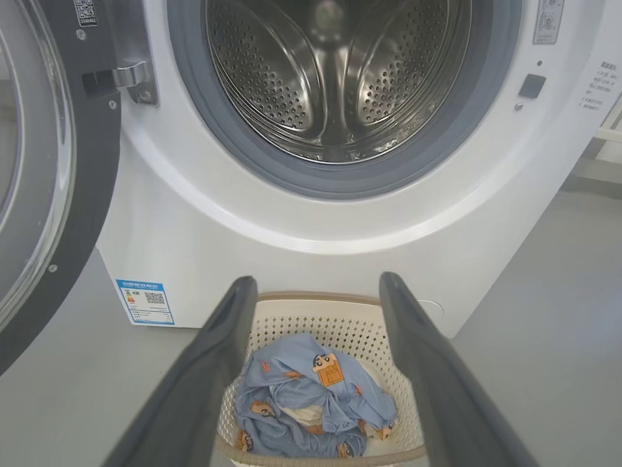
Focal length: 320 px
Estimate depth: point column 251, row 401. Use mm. 441mm.
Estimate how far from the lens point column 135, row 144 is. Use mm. 329mm.
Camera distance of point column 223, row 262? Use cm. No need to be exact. 44cm.
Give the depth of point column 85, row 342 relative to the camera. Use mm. 516mm.
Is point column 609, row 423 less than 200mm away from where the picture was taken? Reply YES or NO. NO.
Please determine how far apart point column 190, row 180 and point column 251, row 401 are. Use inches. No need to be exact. 12in.
